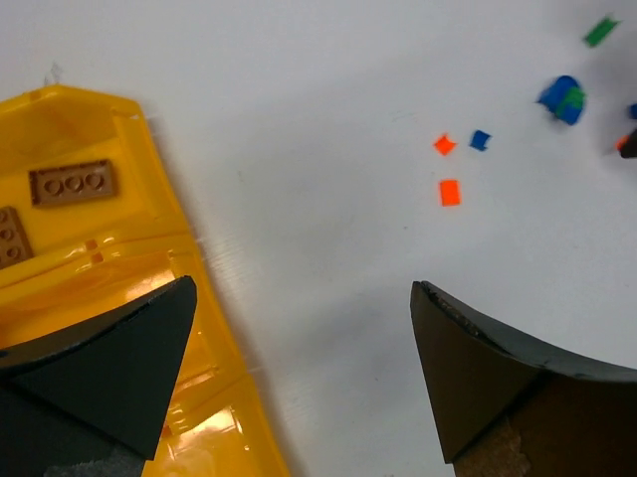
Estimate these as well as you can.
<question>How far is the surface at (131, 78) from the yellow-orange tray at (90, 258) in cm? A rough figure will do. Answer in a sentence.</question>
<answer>The distance from the surface at (131, 78) to the yellow-orange tray at (90, 258) is 19 cm.</answer>
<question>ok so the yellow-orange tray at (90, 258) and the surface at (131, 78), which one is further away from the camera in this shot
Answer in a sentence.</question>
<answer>Of the yellow-orange tray at (90, 258) and the surface at (131, 78), the more distant from the viewpoint is the surface at (131, 78).</answer>
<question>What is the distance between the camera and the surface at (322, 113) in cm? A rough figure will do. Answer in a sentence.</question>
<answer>From the viewpoint of this photo, the surface at (322, 113) is 38 cm away.</answer>
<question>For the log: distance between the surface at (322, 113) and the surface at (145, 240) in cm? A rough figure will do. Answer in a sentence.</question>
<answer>The distance separating the surface at (322, 113) and the surface at (145, 240) is roughly 21 cm.</answer>
